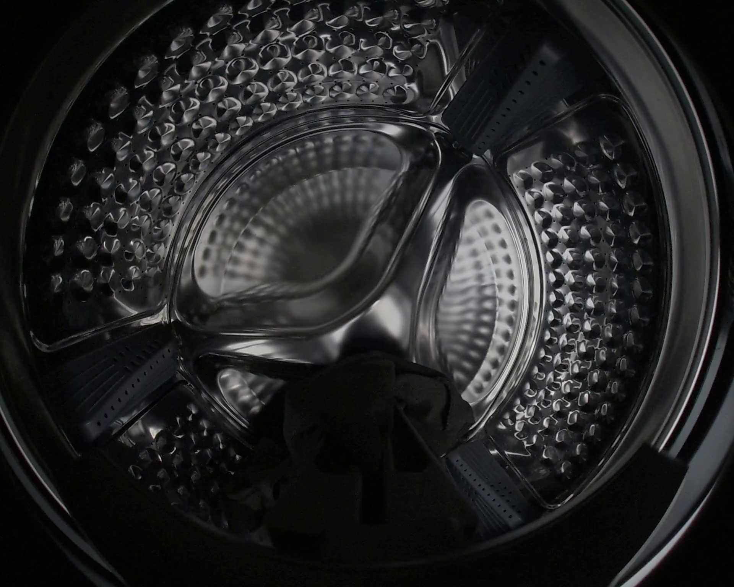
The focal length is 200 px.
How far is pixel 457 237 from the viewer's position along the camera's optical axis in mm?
213

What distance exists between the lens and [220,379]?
220mm

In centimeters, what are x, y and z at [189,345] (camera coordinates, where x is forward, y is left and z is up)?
(19.8, 22.7, -6.8)

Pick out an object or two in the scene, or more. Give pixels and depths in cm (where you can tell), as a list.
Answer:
- cloth (367,435)
- drum (306,230): 21.2 cm

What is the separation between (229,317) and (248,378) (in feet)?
0.29

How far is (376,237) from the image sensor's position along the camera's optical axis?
191 millimetres

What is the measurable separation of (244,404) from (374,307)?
0.24 m

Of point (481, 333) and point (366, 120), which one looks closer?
point (366, 120)

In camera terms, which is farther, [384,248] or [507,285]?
[507,285]

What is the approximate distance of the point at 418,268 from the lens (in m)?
0.19

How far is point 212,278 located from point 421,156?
0.953 ft

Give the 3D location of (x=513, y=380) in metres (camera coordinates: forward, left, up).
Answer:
(0.251, -0.231, -0.137)

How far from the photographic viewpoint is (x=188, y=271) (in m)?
0.20

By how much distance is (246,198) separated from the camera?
205mm

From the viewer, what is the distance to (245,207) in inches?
8.15

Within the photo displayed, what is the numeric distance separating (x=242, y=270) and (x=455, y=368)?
293 mm

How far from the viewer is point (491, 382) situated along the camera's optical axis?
264mm
